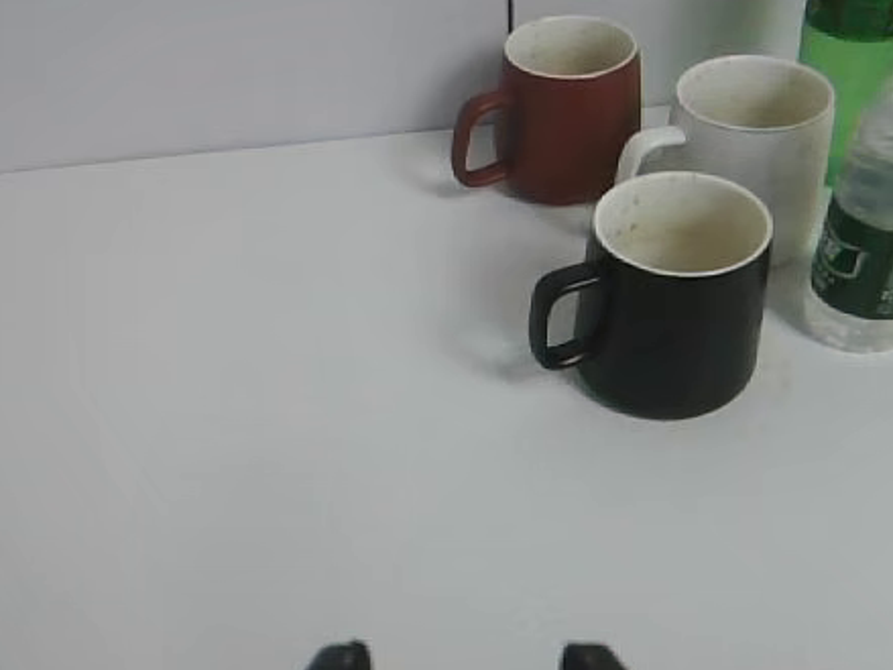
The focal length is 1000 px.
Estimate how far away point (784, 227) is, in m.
0.55
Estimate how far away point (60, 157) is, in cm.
67.7
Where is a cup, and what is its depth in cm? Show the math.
Position in the image: (566, 100)
Edges: (488, 92), (639, 126)
Apparent size = √((639 − 488)² + (126 − 92)²) = 155 px
Actual size ≈ 9.2 cm
Depth = focal length × actual size / apparent size = 1000 × 9.2 / 155 = 59.4 cm
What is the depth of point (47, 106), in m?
0.65
